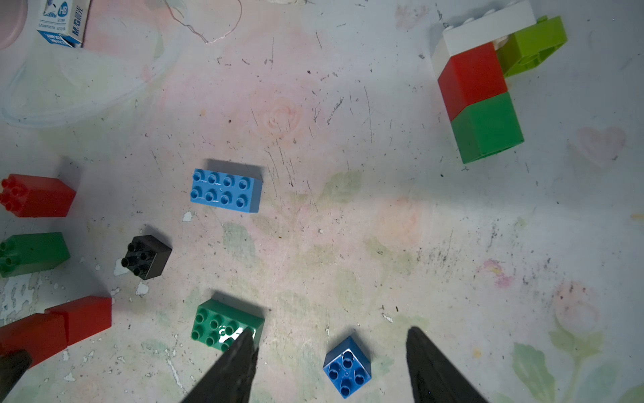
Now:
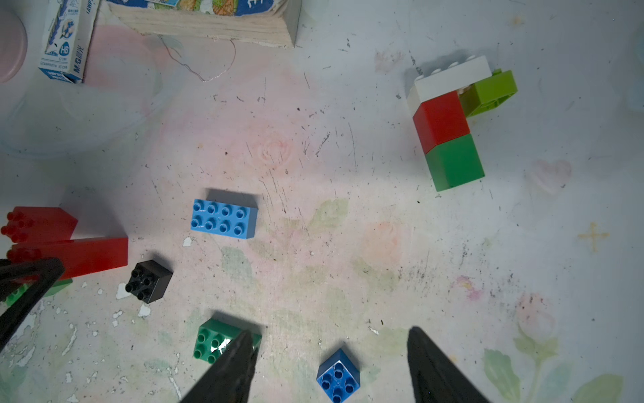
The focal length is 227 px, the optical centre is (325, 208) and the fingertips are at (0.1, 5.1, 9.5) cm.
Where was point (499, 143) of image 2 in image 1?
[538, 109]
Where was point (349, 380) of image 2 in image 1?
[359, 371]
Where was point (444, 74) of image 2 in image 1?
[478, 23]
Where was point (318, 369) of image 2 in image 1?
[325, 357]
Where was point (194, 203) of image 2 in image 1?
[194, 173]
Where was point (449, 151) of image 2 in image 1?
[481, 113]
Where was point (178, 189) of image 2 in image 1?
[179, 160]
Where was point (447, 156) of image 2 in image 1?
[479, 119]
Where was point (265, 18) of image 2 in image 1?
out of view
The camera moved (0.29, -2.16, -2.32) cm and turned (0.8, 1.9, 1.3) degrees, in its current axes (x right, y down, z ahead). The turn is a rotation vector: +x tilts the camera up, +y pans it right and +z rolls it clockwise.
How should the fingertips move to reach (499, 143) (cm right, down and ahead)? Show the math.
Match in image 1: (538, 109)
Lens distortion: small
With the camera's turn undone = (538, 109) rotated by (-0.8, -1.9, -1.3) degrees = (521, 111)
Parallax in y = 111 − 143 = -32 px
Pixels from centre = 111 − 208 = -97 px
Depth = (focal length × move down − pixels from centre × move ahead) / parallax = (227 × (-2.16) − (-97) × (-2.32)) / (-32) = (-490.32 − 225.04) / (-32) = -715.36 / (-32) = 22.4 cm
Right of the camera ≈ 17.2 cm
Down from the camera ≈ -5.9 cm
From the fingertips = (right, down, depth) − fingertips = (17.2, -5.9, 22.4) − (0.1, 5.1, 9.5) = (17.1, -11.0, 12.9) cm
Between the fingers? no
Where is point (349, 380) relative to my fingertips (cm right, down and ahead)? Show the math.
Match in image 1: (359, 371)
Lens distortion: small
With the camera's turn undone = (359, 371) rotated by (-0.8, -1.9, -1.3) degrees = (355, 374)
Parallax in x = 355 − 349 = 6 px, too small to triangulate
Depth by eye ≈ 22.2 cm
Right of the camera ≈ 2.3 cm
Down from the camera ≈ 15.7 cm
From the fingertips = (right, down, depth) − fingertips = (2.3, 15.7, 22.2) − (0.1, 5.1, 9.5) = (2.2, 10.6, 12.7) cm
Between the fingers? no
